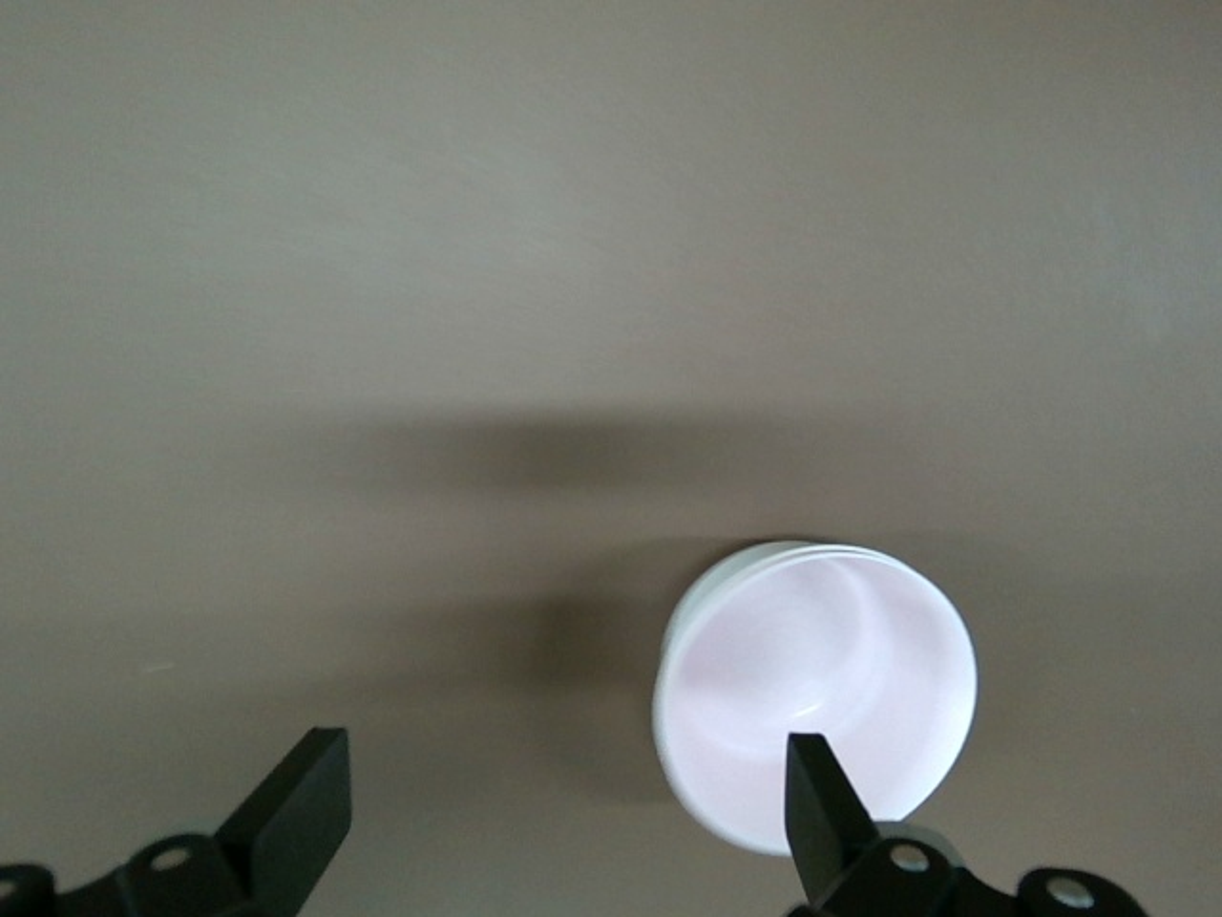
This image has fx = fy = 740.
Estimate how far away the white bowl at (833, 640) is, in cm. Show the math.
True size ≈ 12.7 cm
Opposite edges: (655, 698), (974, 698)
Size in the image = 974 − 655 = 319 px
Depth = focal length × true size / size in the image = 740 × 12.7 / 319 = 29.5 cm
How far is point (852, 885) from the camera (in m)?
0.098
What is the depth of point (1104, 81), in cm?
29.6
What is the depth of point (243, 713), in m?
0.301
